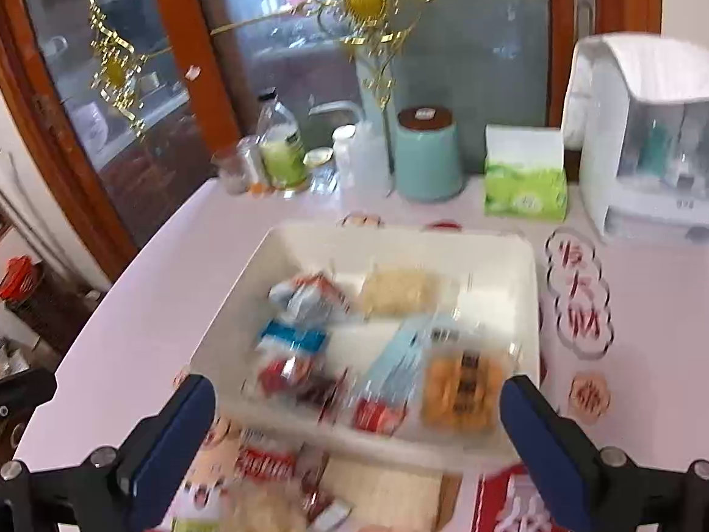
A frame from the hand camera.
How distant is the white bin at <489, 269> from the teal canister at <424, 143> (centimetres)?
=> 22.1 centimeters
